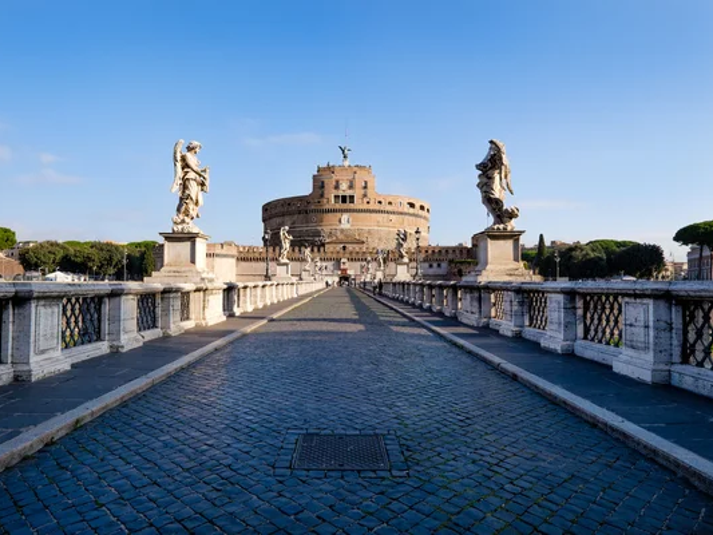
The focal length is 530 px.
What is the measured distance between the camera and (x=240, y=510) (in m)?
2.76

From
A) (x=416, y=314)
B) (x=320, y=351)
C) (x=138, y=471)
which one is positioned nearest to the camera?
(x=138, y=471)

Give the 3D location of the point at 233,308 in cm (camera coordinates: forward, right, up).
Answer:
(1593, -376, -125)

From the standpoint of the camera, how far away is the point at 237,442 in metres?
3.89

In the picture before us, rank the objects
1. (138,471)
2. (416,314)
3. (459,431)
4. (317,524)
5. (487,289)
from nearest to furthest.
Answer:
(317,524) < (138,471) < (459,431) < (487,289) < (416,314)

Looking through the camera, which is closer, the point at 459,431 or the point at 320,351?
the point at 459,431

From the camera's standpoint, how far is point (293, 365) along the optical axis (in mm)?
7366

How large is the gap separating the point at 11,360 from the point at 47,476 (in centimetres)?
294

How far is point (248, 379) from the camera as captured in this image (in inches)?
249

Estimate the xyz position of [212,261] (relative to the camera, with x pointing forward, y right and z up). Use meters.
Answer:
(78.84, -21.83, 0.89)

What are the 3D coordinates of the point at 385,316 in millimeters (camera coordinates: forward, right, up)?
(17211, 955, -1596)

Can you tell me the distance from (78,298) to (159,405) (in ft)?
9.59

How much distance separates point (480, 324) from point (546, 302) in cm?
327

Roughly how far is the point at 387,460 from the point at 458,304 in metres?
12.1

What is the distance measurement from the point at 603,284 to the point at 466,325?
6.07m

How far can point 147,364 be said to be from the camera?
22.1ft

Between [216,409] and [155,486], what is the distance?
1765 mm

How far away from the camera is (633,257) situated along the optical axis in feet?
251

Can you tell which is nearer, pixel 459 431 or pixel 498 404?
pixel 459 431

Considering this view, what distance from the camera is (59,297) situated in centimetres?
609

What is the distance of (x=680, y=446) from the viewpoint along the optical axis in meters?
3.59

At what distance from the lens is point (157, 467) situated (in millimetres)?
3357

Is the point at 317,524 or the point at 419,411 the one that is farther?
the point at 419,411
